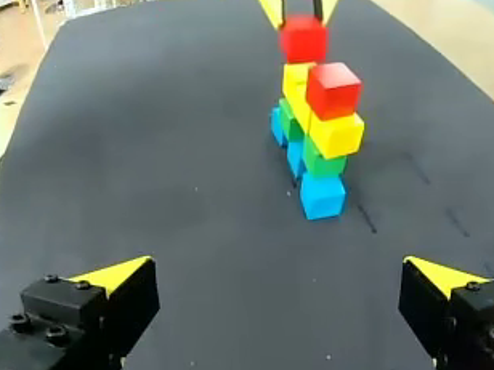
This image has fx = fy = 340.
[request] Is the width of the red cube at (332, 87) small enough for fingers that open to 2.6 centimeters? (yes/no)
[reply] no
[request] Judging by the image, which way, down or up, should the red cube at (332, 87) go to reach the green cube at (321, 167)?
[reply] down
